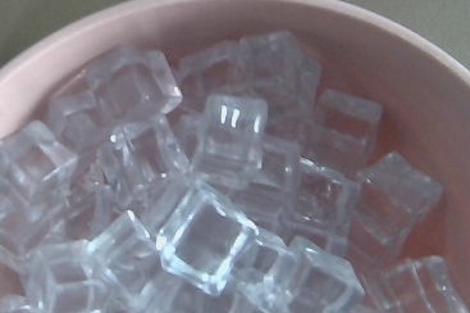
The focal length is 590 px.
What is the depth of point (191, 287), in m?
0.184
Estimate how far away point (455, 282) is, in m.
0.215
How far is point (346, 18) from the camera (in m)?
0.168
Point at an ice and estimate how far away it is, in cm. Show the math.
Position in the image: (200, 241)
Opposite edges: (170, 218), (236, 257)
Size in pixels = sqrt((236 - 170)^2 + (257 - 218)^2) = 77 px
Physical size ≈ 2.3 cm
Depth = focal length * physical size / size in pixels = 590 * 2.3 / 77 = 17.6 cm
